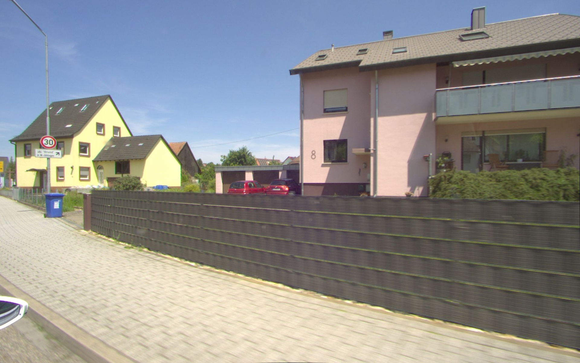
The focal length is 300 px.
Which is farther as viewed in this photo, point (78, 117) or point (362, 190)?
point (78, 117)

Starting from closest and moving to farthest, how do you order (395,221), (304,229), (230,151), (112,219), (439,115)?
(395,221) < (304,229) < (112,219) < (439,115) < (230,151)

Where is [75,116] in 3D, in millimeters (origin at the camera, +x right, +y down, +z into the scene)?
(-27100, -8537, 37511)

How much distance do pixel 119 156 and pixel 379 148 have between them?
32426mm

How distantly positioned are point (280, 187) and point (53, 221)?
11648 mm

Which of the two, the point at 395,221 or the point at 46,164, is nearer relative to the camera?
the point at 395,221

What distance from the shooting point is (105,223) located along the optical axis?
8.34 metres

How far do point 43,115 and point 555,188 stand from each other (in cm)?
5315

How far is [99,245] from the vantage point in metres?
7.13

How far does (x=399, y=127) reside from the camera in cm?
1475

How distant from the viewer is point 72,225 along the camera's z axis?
34.9 ft

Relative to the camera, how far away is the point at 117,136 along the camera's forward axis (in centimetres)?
3974

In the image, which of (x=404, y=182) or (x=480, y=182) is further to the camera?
(x=404, y=182)

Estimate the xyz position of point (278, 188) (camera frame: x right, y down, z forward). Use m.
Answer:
(-0.75, 0.06, 19.32)

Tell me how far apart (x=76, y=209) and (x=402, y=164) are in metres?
16.7

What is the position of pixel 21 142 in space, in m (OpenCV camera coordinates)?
(-34.30, -5.50, 37.81)

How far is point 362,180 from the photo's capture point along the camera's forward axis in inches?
667

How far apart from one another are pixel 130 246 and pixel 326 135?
42.7 feet

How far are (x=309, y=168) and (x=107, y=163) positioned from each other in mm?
30307

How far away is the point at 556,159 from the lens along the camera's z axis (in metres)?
13.2

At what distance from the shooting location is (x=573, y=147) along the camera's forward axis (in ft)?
43.4

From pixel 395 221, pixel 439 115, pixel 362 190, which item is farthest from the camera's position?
pixel 362 190

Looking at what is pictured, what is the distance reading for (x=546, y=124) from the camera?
13.5m
